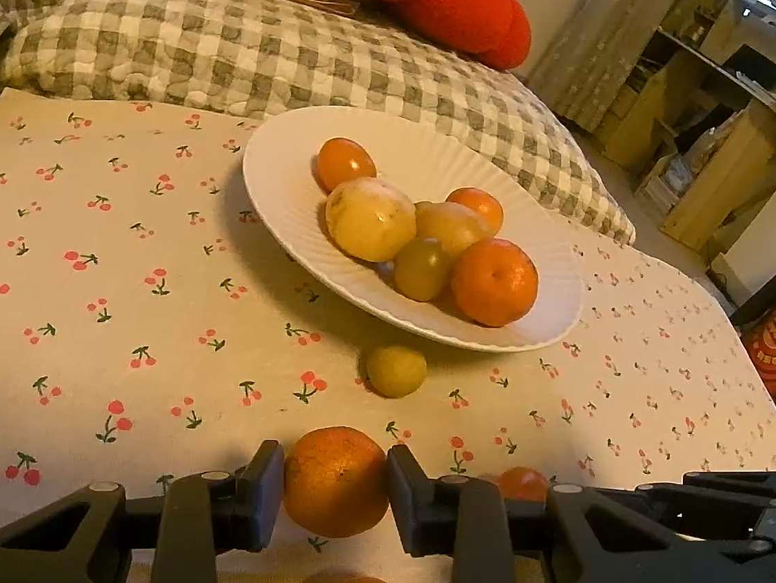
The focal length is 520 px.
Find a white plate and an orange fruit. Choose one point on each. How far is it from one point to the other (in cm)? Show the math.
White plate: at (416, 159), depth ≈ 34.4 cm
Orange fruit: at (335, 470), depth ≈ 14.1 cm
Offset in the image plane ≈ 17.2 cm
Depth offset = 34.4 - 14.1 = 20.3 cm
Distance = √(offset in the image plane² + depth offset²) = √(17.2² + 20.3²) = 26.6 cm
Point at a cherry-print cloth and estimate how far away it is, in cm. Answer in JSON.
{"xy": [75, 302], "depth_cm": 21.2}
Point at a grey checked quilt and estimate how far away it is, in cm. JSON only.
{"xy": [129, 34], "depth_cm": 29.7}
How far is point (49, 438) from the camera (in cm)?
17.0
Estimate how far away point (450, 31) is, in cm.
43.9
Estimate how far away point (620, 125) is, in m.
1.972
